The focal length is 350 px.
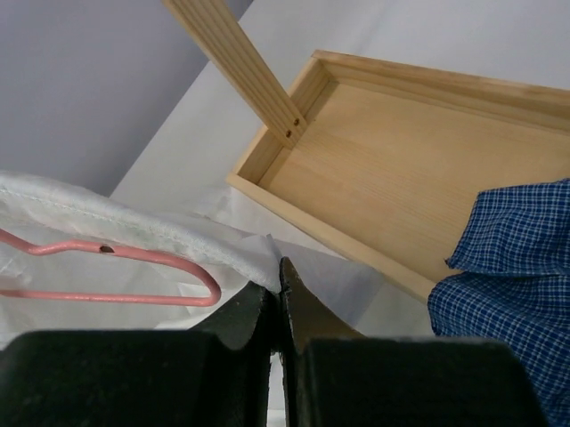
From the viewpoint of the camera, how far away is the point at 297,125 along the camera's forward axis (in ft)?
1.657

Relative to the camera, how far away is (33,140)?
0.640 meters

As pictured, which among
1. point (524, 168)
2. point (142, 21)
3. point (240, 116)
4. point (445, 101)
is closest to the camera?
point (524, 168)

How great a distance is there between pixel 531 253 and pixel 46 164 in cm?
78.6

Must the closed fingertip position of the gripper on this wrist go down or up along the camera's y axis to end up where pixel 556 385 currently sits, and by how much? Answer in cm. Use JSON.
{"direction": "down", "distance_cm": 9.7}

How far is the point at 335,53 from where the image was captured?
487 millimetres

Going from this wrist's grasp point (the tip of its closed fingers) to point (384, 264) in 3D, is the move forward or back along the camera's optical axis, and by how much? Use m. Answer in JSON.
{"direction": "forward", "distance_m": 0.190}

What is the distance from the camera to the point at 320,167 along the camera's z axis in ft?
1.577

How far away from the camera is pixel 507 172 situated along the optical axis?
36.2cm

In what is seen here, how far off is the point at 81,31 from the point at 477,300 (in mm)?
740

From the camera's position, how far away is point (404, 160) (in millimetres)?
424

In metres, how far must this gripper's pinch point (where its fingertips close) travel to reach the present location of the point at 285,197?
0.343

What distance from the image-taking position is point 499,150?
374 mm

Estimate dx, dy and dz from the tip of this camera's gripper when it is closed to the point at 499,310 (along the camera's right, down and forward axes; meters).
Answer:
(0.169, 0.052, 0.117)

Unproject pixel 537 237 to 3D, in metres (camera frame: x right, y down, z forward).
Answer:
(0.223, 0.019, 0.304)

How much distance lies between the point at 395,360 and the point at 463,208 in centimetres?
38.1

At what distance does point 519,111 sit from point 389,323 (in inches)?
10.20

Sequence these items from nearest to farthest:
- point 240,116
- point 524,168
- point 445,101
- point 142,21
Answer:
point 524,168, point 445,101, point 240,116, point 142,21

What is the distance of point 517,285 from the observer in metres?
0.290

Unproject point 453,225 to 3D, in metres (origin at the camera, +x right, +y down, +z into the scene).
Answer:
(0.178, 0.010, 0.366)

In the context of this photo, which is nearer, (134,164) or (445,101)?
(445,101)

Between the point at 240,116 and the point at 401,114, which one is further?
the point at 240,116

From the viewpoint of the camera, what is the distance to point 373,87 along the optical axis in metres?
0.483

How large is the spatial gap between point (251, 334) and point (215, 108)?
638mm

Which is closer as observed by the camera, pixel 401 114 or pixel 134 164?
pixel 401 114

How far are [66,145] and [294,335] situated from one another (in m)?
0.766

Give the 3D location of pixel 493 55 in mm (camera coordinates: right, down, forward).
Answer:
(260, -200, 429)
